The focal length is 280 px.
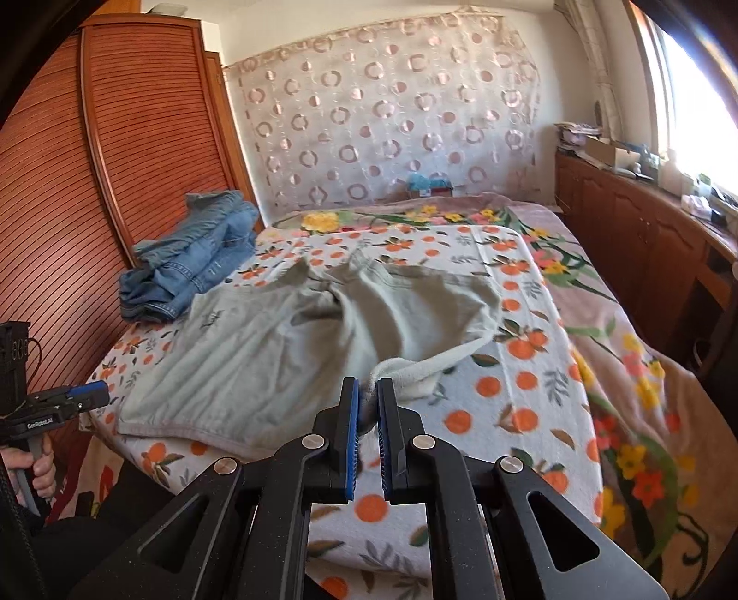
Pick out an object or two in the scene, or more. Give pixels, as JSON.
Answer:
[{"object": "low wooden cabinet", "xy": [646, 231]}, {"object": "wooden wardrobe", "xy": [92, 185]}]

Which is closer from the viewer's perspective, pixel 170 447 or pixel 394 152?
pixel 170 447

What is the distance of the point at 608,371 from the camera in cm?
42.2

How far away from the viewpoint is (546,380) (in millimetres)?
199

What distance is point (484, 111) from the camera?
1510mm

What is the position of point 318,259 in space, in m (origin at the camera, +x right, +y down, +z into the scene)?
(-0.080, -0.088, 0.463)

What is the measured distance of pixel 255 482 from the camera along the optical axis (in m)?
0.067

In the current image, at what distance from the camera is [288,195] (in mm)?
2184

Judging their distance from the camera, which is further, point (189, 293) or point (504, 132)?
point (504, 132)

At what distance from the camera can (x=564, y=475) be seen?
130 mm

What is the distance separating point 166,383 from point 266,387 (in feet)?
0.483

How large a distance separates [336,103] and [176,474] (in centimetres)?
224.7

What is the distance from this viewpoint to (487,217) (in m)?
1.156

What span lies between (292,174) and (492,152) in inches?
61.42

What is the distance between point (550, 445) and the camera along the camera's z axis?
0.502 feet

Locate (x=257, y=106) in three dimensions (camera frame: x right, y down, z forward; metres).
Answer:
(-0.873, -1.654, 1.723)

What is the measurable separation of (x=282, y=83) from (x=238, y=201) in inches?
77.32

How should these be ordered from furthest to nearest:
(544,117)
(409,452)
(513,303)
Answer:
(544,117)
(513,303)
(409,452)
